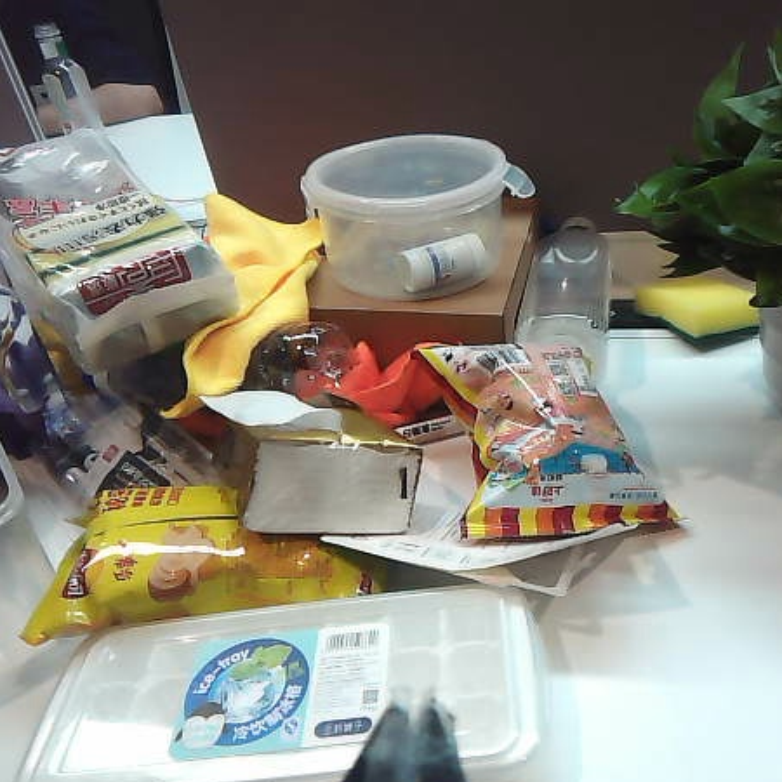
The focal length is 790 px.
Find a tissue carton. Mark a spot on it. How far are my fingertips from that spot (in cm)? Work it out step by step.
Where the fingertips would meet: at (407, 722), depth ~ 9.6 cm
Tissue carton: at (344, 478), depth ~ 45.8 cm
Ahead = object depth - fingertip depth = 45.8 - 9.6 = 36.2 cm
Right of the fingertips ~ -7.0 cm
Down from the fingertips ~ 0.0 cm
Distance = sqrt(ahead**2 + right**2 + down**2) = sqrt(36.2**2 + (-7.0)**2 + 0.0**2) = 36.9 cm
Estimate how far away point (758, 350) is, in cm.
67.4
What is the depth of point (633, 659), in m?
0.434
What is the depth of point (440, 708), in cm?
38.4
